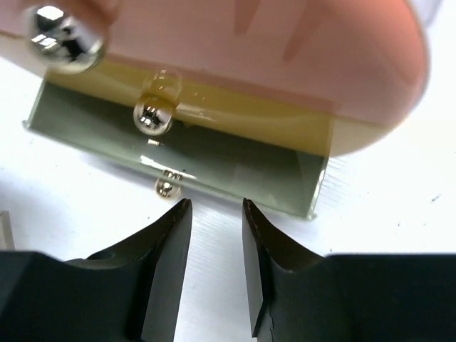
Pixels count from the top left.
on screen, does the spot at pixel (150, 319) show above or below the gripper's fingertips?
below
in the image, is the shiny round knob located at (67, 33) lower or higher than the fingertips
higher
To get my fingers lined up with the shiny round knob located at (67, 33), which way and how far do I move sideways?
0.039 m to the left
